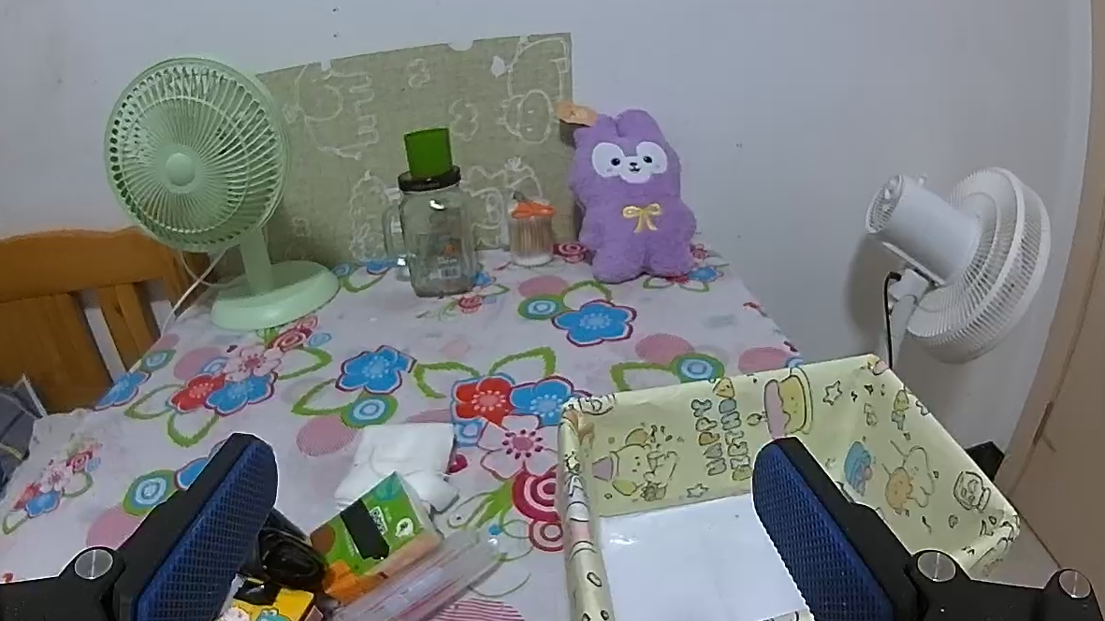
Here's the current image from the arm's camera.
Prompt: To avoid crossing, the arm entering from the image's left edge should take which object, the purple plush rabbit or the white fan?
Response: the purple plush rabbit

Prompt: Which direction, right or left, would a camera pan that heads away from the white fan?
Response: left

